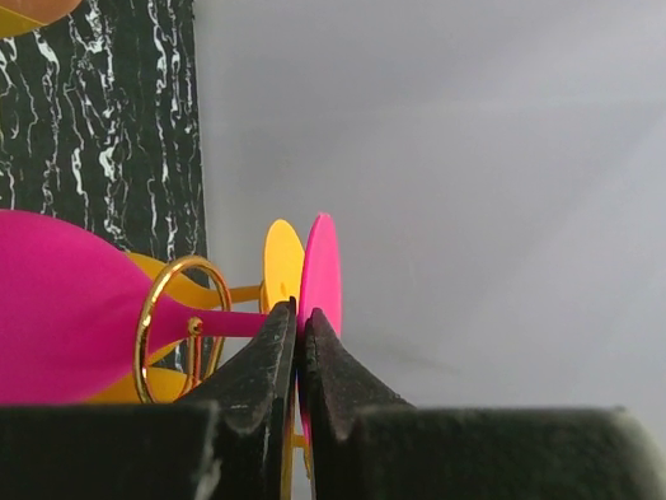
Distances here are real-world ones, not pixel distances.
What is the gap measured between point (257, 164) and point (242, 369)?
2.571 ft

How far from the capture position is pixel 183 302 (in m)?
0.284

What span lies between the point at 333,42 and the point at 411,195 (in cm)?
27.7

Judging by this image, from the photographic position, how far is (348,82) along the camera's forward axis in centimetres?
79.4

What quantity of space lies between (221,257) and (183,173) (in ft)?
0.586

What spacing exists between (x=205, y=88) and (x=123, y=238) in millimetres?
342

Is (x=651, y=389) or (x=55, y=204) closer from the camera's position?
(x=55, y=204)

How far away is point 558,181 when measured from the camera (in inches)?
28.21

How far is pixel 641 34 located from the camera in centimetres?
67.4

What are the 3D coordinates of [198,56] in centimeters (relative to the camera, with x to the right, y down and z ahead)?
(-23.0, -33.2, 83.6)

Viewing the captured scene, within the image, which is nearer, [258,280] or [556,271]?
[556,271]

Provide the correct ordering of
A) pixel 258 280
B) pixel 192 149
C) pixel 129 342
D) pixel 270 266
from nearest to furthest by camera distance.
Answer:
pixel 129 342
pixel 270 266
pixel 192 149
pixel 258 280

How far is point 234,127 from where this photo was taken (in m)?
0.850

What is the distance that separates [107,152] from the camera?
0.597 meters

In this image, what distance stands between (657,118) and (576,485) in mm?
788

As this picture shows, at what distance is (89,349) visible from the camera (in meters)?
0.159

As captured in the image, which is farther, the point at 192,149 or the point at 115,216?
the point at 192,149

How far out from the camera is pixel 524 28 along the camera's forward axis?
71.8 cm

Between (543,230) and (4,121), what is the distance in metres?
0.683

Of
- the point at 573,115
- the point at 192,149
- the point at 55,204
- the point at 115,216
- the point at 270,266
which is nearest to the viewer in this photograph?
the point at 270,266

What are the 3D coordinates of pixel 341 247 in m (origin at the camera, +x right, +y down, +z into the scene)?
(0.013, -0.004, 0.822)

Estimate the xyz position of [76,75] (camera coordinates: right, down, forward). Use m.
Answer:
(-0.293, -0.199, 0.547)

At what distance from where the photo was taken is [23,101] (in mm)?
475
